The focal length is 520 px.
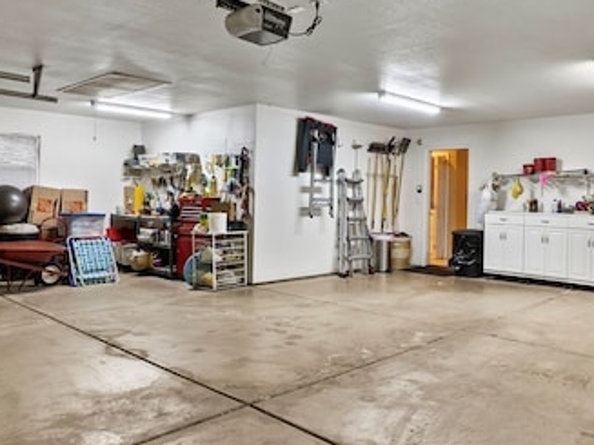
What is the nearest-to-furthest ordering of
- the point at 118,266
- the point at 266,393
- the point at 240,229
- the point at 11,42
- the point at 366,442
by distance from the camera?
the point at 366,442 < the point at 266,393 < the point at 11,42 < the point at 240,229 < the point at 118,266

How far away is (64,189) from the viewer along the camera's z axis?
928cm

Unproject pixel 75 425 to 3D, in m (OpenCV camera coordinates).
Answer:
(-1.25, 1.15, 3.14)

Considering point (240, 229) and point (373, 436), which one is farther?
point (240, 229)

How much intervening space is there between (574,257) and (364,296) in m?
3.31

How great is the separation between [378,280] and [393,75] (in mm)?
3838

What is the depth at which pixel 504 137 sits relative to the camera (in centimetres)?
871

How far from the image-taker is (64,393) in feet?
11.9

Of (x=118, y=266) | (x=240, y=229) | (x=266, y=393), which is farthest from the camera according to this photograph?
(x=118, y=266)

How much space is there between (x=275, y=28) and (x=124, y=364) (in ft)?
9.10

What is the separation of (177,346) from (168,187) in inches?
209

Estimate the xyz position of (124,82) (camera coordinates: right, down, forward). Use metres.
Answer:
(-2.08, -1.71, 6.38)

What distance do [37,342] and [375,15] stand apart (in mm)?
4004

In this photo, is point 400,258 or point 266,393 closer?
point 266,393

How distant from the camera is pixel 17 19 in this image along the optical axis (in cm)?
421

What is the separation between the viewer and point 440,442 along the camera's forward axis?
9.49 ft

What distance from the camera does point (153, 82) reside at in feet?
20.9

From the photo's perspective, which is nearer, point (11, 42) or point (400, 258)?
point (11, 42)

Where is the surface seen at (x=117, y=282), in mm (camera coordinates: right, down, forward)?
(-2683, 876, 8112)

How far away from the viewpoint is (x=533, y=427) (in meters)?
3.05

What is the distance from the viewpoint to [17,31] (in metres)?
4.54

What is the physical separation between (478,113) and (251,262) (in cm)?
419

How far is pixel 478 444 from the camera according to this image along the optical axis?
9.40 ft
